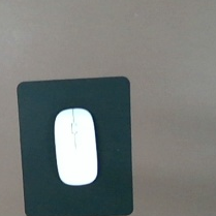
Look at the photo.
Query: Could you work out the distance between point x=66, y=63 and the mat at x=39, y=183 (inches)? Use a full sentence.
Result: The mat at x=39, y=183 lies at a distance from point x=66, y=63 of about 7 inches.
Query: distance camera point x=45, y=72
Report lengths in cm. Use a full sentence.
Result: Looking through the camera, point x=45, y=72 is about 58 centimetres away.
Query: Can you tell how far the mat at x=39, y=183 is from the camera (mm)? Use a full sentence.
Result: From the viewpoint of this photo, the mat at x=39, y=183 is 596 millimetres away.
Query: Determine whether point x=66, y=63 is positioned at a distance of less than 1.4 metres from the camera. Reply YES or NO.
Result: YES
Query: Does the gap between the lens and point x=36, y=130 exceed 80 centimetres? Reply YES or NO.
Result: NO
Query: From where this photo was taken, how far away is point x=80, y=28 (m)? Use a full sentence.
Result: Measured from the camera, point x=80, y=28 is 0.58 metres away.
